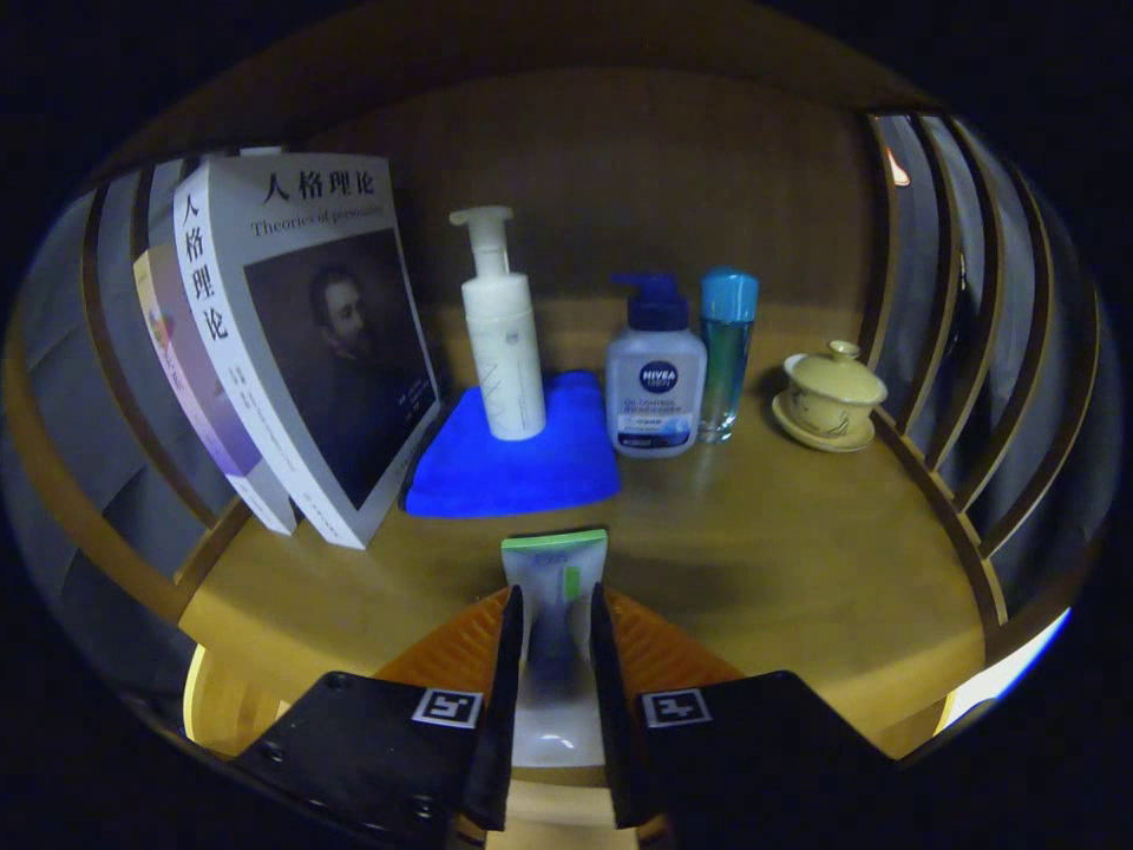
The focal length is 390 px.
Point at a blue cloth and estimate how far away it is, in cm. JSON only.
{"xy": [519, 466], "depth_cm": 23.6}
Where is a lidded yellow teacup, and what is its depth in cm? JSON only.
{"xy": [830, 396], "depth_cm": 21.7}
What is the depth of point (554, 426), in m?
0.270
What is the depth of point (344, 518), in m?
0.195
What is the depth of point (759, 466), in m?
0.248
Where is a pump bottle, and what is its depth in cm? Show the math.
Location: (502, 325)
Edges: (467, 328), (534, 317)
Size in the image = √((534 − 467)² + (328 − 317)²) = 68 px
Actual size ≈ 4.2 cm
Depth = focal length × actual size / size in the image = 390 × 4.2 / 68 = 24.1 cm
